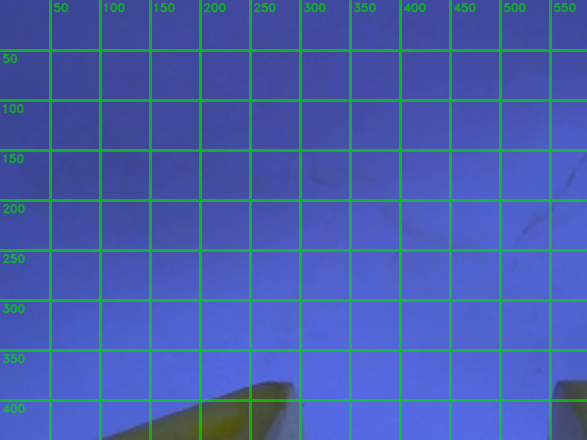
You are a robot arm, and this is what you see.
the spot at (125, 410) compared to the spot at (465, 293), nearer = The spot at (125, 410)
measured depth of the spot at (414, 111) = 212 mm
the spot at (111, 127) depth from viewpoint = 185 mm
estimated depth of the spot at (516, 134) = 222 mm
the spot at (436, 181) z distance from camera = 212 mm
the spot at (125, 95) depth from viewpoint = 187 mm
